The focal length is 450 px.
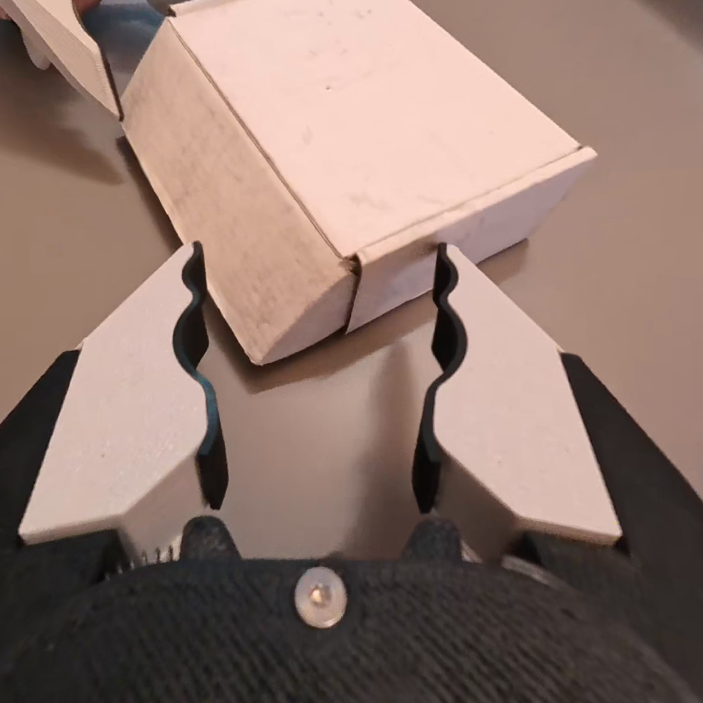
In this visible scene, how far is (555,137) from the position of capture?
0.163m

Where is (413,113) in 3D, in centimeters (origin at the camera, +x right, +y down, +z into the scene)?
(2.3, -9.1, 16.1)

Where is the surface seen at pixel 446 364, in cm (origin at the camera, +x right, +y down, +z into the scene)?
(2.1, 0.2, 10.8)

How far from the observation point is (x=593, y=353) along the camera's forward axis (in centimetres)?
19.4

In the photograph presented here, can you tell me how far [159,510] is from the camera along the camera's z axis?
68 mm

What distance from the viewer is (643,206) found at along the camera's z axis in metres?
0.227

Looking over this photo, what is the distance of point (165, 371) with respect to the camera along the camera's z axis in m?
0.083

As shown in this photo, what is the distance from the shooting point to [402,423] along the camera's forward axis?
17.4 centimetres

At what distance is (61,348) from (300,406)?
95mm

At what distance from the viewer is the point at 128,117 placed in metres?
0.190

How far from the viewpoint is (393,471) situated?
0.167 meters

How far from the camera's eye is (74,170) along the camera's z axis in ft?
0.651

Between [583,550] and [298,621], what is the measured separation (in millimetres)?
37

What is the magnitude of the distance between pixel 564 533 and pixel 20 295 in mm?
201

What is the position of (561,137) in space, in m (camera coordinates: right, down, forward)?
(0.077, -0.081, 0.163)
